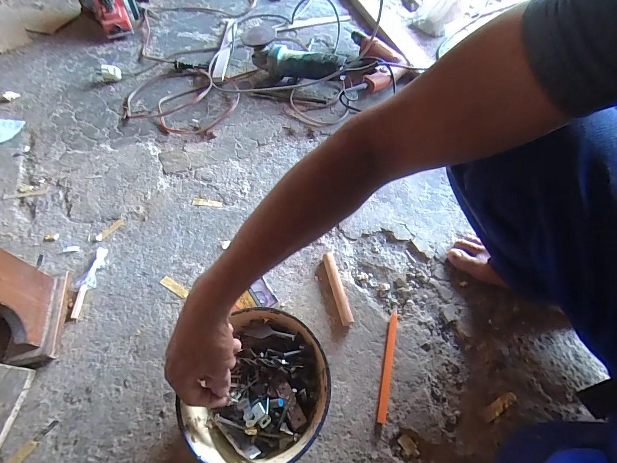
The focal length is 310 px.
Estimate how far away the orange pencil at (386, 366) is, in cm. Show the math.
Edge pixels: (394, 309), (380, 424)
True size across the view ~ 17.7 cm
Size in pixels = sqrt((394 - 380)**2 + (424 - 309)**2) = 116 px
Depth = focal length * true size / size in pixels = 310 * 17.7 / 116 = 47.3 cm
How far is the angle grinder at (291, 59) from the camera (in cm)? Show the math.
Edge pixels: (240, 36), (332, 74)
True size across the view ~ 26.6 cm
Size in pixels = sqrt((332 - 240)**2 + (74 - 36)**2) = 100 px
Depth = focal length * true size / size in pixels = 310 * 26.6 / 100 = 82.5 cm
